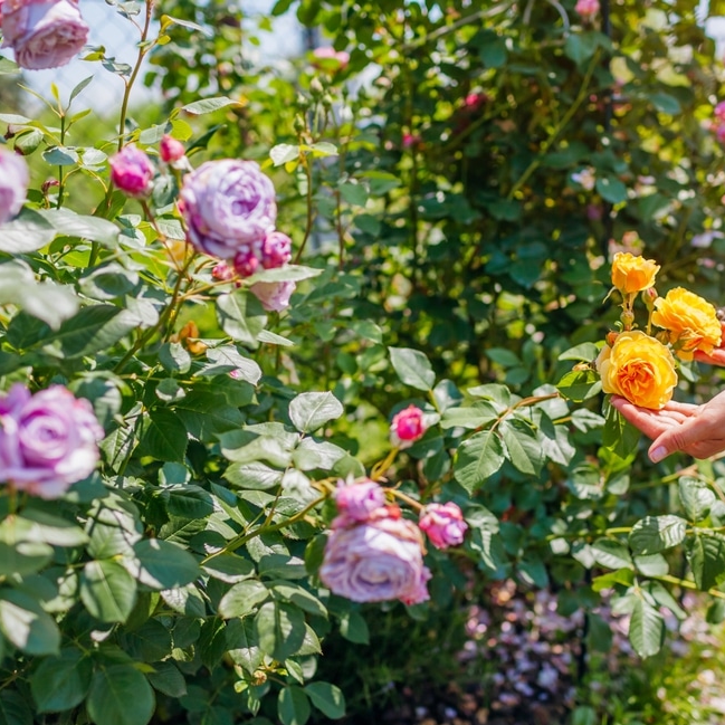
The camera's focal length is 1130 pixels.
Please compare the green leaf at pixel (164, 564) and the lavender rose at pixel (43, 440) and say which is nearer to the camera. The lavender rose.
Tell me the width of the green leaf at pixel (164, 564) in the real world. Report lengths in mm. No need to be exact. About 42 mm.
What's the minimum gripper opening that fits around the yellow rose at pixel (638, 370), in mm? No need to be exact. About 83 mm.
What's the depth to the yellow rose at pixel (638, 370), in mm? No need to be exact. About 1116 mm.
